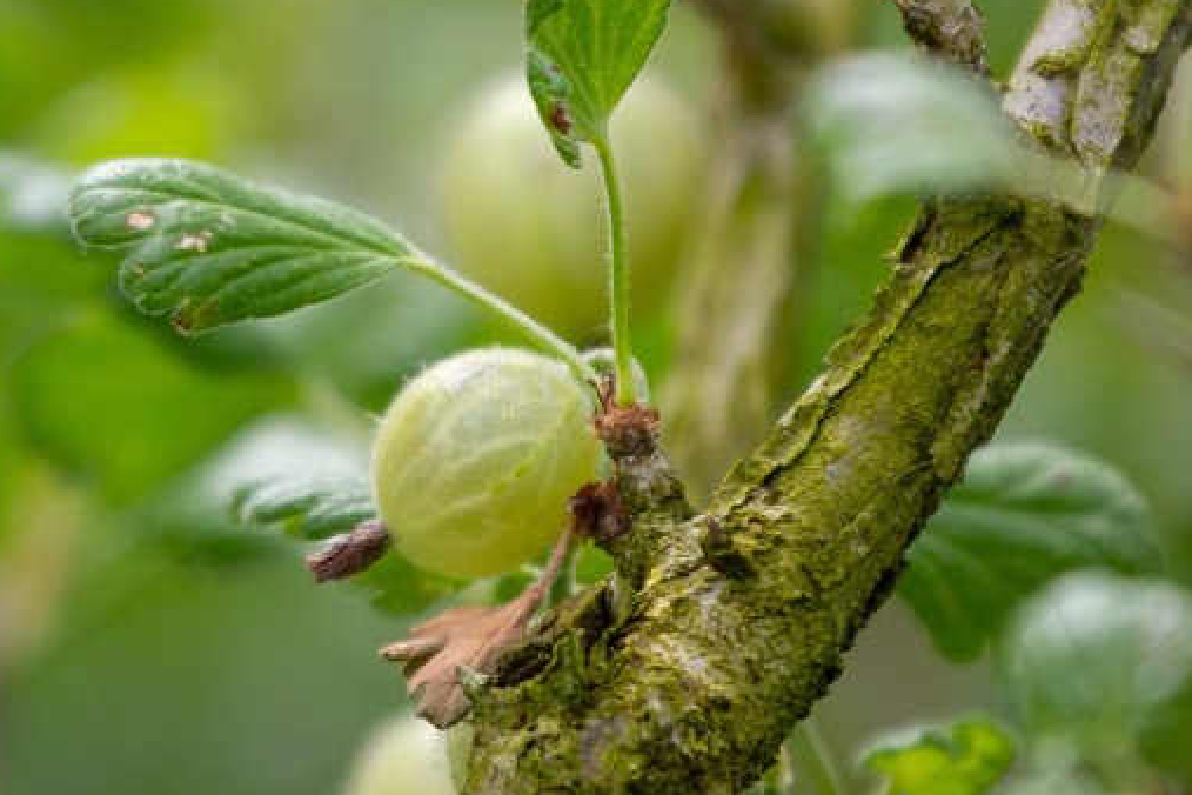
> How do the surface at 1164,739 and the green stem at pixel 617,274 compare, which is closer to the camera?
green stem at pixel 617,274
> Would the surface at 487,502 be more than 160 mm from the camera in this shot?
Yes
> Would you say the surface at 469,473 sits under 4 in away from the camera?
No
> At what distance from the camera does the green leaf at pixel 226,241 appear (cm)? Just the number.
21.8
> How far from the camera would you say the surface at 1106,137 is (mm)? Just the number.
203
